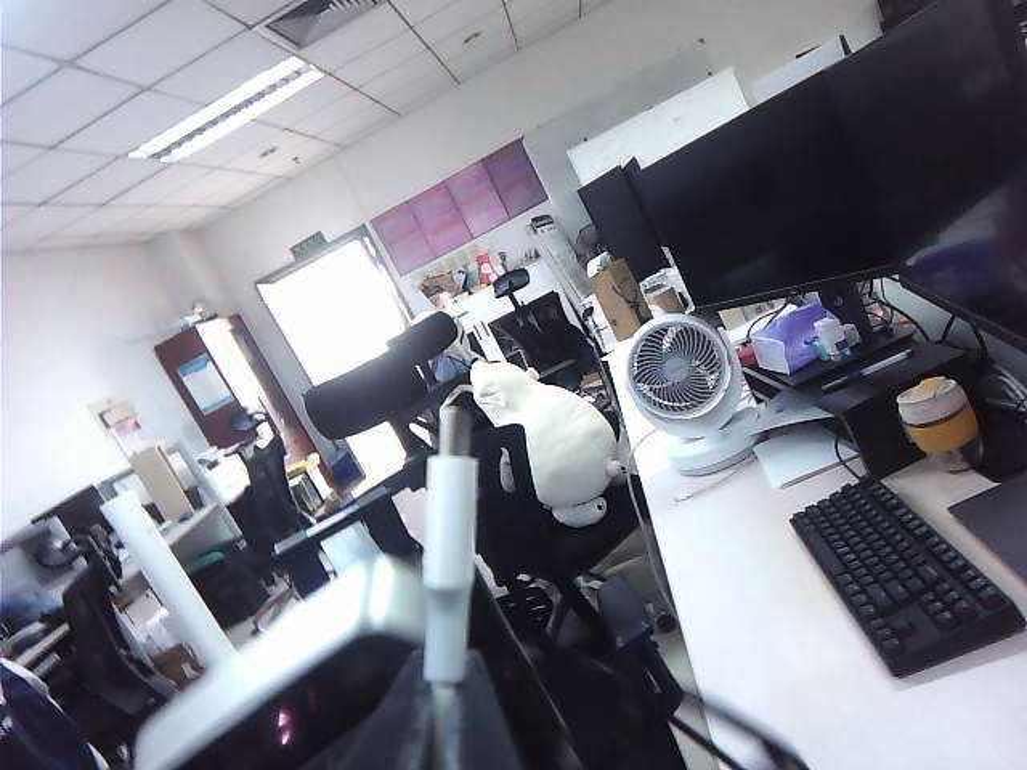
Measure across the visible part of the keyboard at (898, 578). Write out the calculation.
Physical size ≈ 13.6 cm
Edge pixels: (849, 611), (949, 544)
Size in the image = √((949 - 849)² + (611 - 544)²) = 120 px
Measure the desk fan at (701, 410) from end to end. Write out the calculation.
Physical size ≈ 31.9 cm
Edge pixels: (656, 320), (730, 466)
Size in the image = √((730 - 656)² + (466 - 320)²) = 164 px
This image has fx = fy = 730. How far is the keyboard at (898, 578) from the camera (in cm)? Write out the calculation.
Distance from the camera = focal length · physical size / size in the image = 730 · 13.6 / 120 = 82.7 cm
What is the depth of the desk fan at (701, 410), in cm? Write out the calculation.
Distance from the camera = focal length · physical size / size in the image = 730 · 31.9 / 164 = 142.0 cm
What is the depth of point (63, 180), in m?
4.30
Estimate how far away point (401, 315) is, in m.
6.84
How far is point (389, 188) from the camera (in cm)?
674.7
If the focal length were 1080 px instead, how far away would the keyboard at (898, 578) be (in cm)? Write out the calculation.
Distance from the camera = focal length · physical size / size in the image = 1080 · 13.6 / 120 = 122.4 cm
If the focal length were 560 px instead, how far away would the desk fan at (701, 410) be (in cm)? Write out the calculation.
Distance from the camera = focal length · physical size / size in the image = 560 · 31.9 / 164 = 108.9 cm
